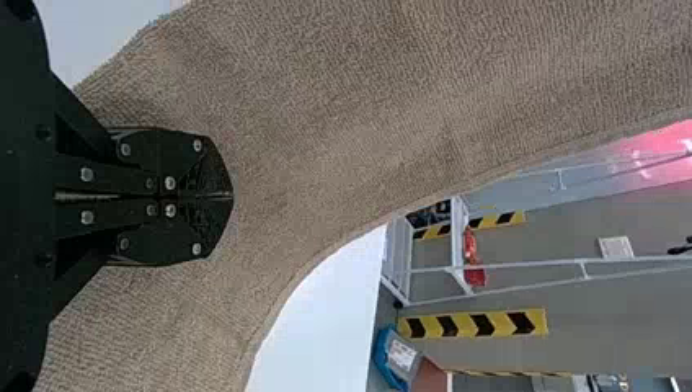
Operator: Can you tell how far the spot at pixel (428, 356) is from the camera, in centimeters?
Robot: 232
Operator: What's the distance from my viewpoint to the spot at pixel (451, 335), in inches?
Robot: 77
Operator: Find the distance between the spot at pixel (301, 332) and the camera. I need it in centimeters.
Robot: 28
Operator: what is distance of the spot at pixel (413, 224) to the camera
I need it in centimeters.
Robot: 253
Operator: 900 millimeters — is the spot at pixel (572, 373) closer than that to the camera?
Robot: No.
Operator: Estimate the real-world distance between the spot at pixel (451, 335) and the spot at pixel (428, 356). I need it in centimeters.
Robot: 48
